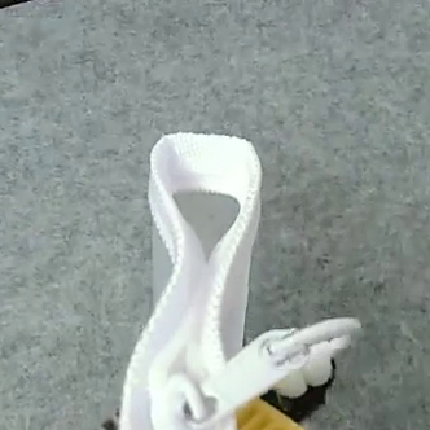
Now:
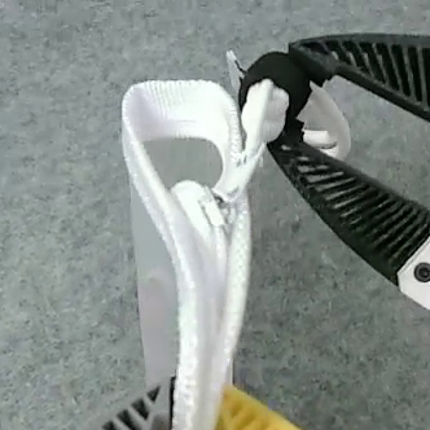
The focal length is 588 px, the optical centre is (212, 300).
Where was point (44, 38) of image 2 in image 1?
[152, 27]
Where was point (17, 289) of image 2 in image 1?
[75, 289]
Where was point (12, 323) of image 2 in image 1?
[62, 325]
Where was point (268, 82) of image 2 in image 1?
moved
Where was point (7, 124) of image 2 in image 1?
[97, 111]
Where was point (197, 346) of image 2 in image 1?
moved
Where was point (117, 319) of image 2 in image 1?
hidden
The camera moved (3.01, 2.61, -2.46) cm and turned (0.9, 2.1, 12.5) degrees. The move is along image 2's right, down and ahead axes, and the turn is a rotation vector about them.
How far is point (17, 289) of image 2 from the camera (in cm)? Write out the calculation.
Same point in image 1: (75, 289)
Lens distortion: small
Without the rotation = (75, 289) rotated by (-0.9, -2.1, -12.5) degrees = (54, 331)
Shift in y = 331 − 289 = 42 px
Pixels from centre = 331 − 300 = 31 px
Depth = (focal length × move down − pixels from centre × move ahead) ÷ shift = (588 × 2.61 − 31 × (-2.46)) ÷ 42 = (1534.68 − (-76.26)) ÷ 42 = 1610.94 ÷ 42 = 38.4 cm
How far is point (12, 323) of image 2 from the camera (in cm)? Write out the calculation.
Same point in image 1: (62, 325)
Lens distortion: small
Without the rotation = (62, 325) rotated by (-0.9, -2.1, -12.5) degrees = (49, 369)
Shift in y = 369 − 323 = 46 px
Pixels from centre = 369 − 300 = 69 px
Depth = (focal length × move down − pixels from centre × move ahead) ÷ shift = (588 × 2.61 − 69 × (-2.46)) ÷ 46 = (1534.68 − (-169.74)) ÷ 46 = 1704.42 ÷ 46 = 37.1 cm
